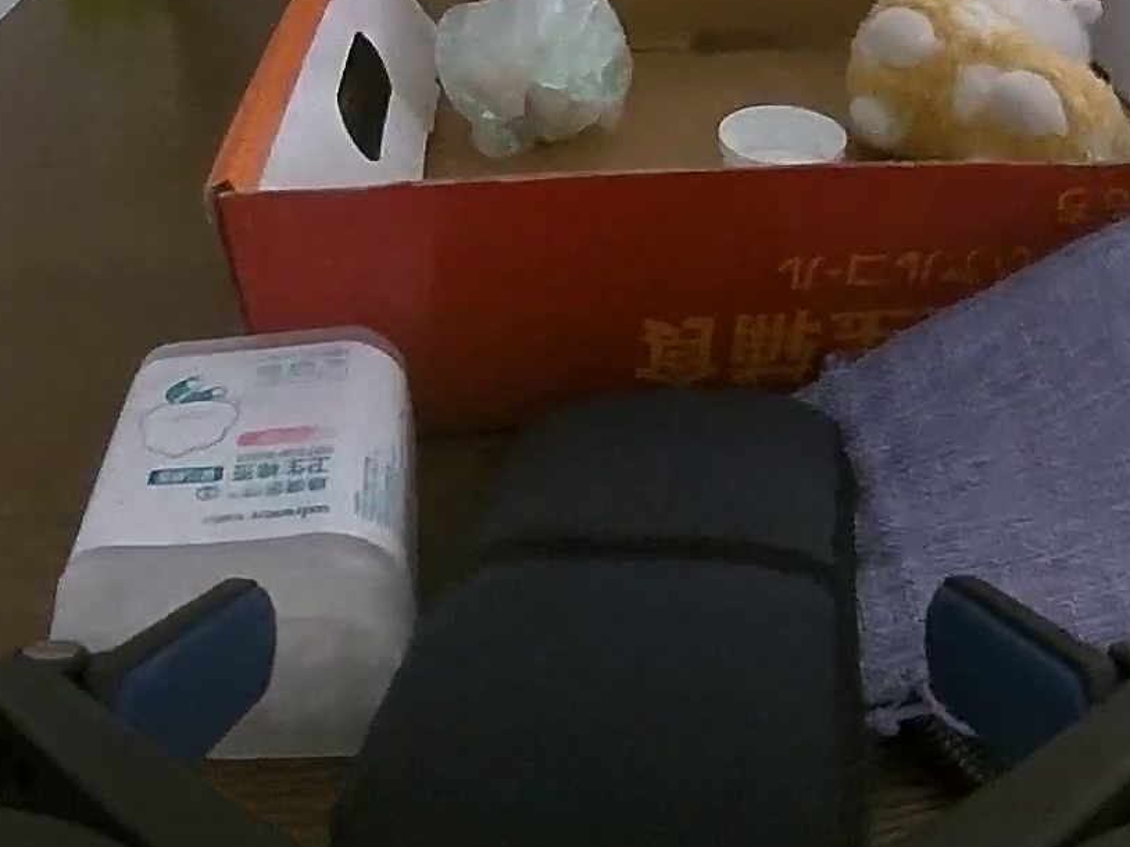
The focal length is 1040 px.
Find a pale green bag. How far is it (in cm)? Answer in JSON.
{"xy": [533, 59], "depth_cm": 32.5}
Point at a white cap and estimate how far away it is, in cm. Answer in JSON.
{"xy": [780, 135], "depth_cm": 33.5}
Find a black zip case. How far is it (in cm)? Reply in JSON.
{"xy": [655, 597], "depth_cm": 15.8}
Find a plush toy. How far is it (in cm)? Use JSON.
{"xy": [975, 70], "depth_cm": 30.6}
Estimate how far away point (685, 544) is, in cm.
16.9
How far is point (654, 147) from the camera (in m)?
0.36
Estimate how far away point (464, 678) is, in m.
0.14
